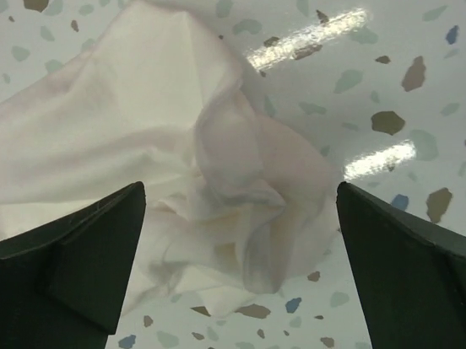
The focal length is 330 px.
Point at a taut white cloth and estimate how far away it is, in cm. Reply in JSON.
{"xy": [149, 108], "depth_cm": 21.5}
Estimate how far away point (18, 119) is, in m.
0.223
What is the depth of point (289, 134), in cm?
22.4
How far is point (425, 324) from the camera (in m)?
0.078
